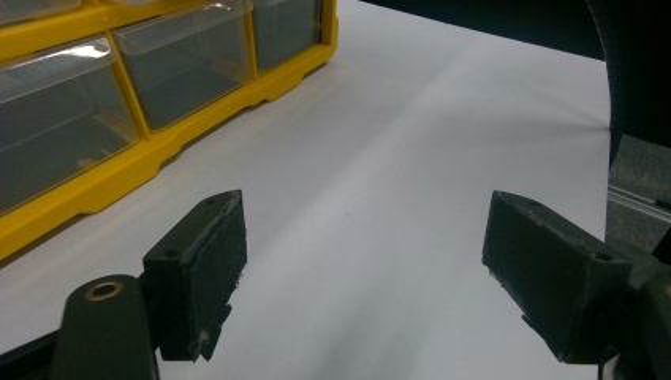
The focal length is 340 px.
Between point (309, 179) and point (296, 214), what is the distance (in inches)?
1.53

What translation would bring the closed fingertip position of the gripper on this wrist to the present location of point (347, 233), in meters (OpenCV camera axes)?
(-0.001, 0.024, 0.136)

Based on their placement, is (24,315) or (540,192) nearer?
(24,315)

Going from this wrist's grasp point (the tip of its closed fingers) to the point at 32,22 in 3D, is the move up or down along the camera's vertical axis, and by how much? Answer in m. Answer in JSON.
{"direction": "up", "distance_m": 0.095}

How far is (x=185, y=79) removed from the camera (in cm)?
27.8

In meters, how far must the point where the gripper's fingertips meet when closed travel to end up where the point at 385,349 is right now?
0.117

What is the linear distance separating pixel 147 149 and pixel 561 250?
0.275m

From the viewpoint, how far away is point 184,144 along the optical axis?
306 millimetres

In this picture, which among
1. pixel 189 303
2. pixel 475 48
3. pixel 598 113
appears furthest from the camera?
pixel 475 48

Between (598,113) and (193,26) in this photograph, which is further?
(598,113)

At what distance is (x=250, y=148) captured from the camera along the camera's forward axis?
30.9cm

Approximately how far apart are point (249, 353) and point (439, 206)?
0.174 meters

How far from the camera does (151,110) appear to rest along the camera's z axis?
0.855ft

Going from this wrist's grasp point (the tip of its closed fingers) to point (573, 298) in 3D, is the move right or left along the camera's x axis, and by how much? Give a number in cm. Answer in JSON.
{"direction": "right", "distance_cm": 3.9}

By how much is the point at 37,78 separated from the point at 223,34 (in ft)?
0.467

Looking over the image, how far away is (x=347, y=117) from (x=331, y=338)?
222 mm

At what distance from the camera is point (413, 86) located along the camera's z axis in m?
0.408

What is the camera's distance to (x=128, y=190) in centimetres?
26.2

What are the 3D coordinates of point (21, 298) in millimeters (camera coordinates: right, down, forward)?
(-183, 63, 199)

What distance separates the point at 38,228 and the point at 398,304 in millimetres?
235

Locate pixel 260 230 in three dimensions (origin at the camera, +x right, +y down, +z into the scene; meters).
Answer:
(-0.054, 0.029, 0.246)

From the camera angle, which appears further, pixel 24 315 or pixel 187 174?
pixel 187 174

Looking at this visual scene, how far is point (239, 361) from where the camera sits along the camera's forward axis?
7.22 inches

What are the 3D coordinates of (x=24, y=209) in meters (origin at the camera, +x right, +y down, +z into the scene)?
(-0.198, 0.012, 0.217)

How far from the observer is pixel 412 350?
0.195 m

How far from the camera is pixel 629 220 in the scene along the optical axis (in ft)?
3.736

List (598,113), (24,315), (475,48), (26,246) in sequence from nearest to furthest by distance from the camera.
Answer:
(24,315) < (26,246) < (598,113) < (475,48)
